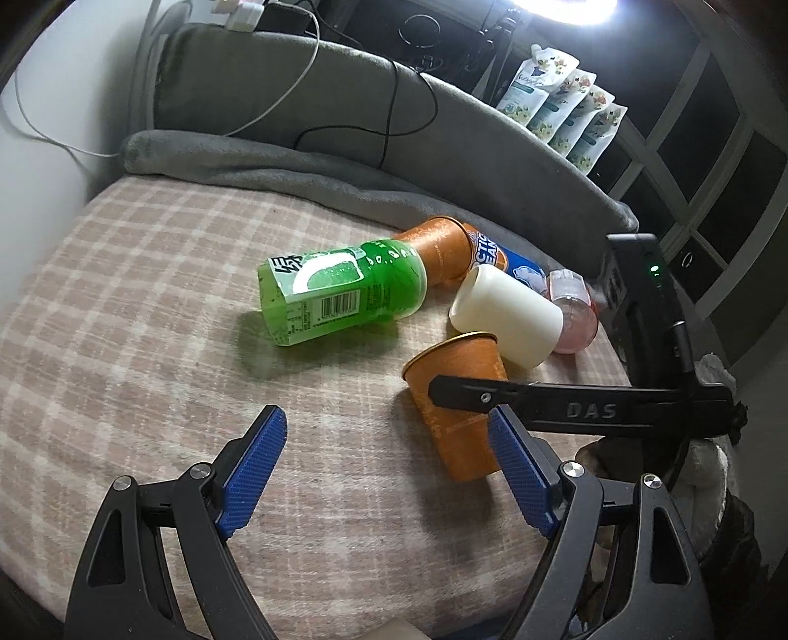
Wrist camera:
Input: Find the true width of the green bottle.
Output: approximately 5.3 cm
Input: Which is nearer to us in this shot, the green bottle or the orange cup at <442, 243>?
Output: the green bottle
